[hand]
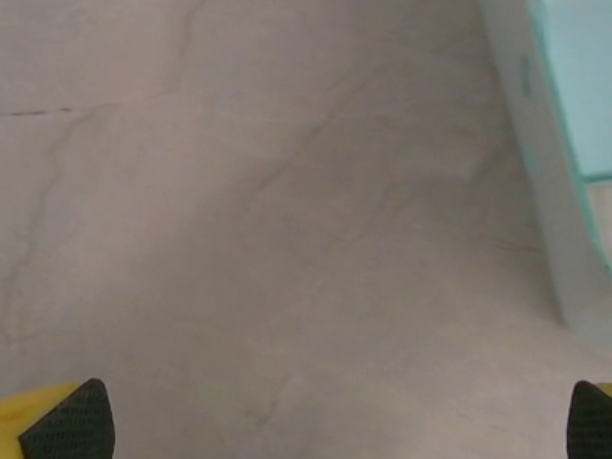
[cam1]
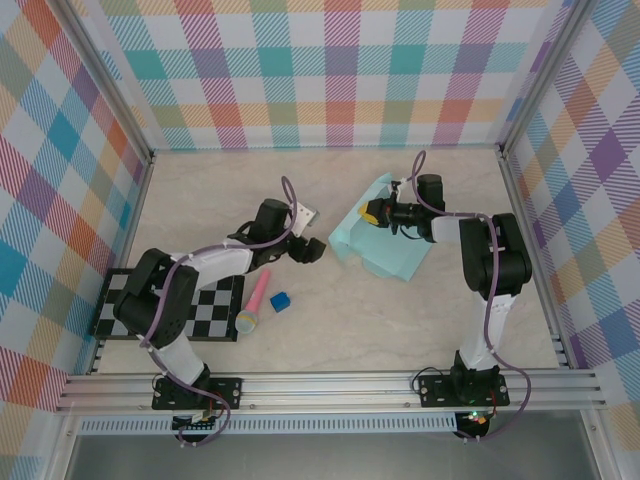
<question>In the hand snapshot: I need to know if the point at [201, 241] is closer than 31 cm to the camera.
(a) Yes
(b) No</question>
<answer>a</answer>
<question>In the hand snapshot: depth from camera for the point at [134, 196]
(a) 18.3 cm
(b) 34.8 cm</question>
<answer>a</answer>
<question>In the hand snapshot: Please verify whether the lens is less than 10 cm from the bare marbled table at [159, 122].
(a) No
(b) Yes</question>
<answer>a</answer>
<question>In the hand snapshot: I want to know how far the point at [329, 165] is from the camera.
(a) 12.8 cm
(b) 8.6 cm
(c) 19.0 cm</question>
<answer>c</answer>
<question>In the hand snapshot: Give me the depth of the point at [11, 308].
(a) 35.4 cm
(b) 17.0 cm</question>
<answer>b</answer>
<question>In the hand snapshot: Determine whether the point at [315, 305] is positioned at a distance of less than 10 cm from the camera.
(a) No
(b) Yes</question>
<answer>a</answer>
